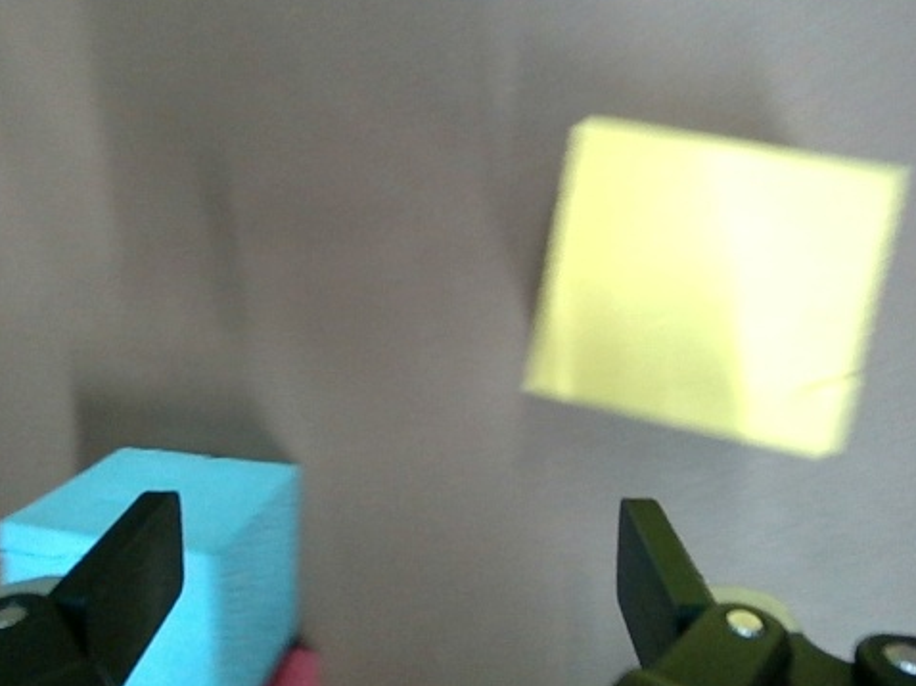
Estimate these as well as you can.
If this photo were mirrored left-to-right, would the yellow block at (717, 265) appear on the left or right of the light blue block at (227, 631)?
Left.

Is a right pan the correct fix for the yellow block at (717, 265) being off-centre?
Yes.

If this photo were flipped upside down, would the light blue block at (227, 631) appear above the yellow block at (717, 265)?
Yes.

